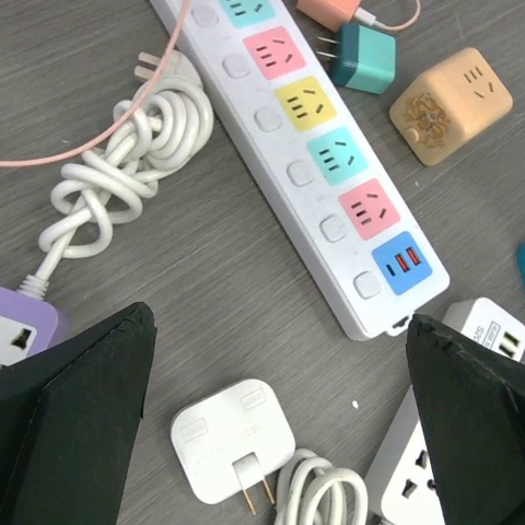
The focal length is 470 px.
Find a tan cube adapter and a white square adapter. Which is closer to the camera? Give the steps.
Tan cube adapter: at (455, 98), depth ≈ 32.2 cm
White square adapter: at (233, 440), depth ≈ 27.2 cm
Depths: 27.2 < 32.2
Closer to the camera: white square adapter
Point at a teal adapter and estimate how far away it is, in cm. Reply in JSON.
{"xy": [362, 70], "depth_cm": 34.7}
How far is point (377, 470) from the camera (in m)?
0.297
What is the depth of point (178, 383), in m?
0.286
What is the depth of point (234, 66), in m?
0.310
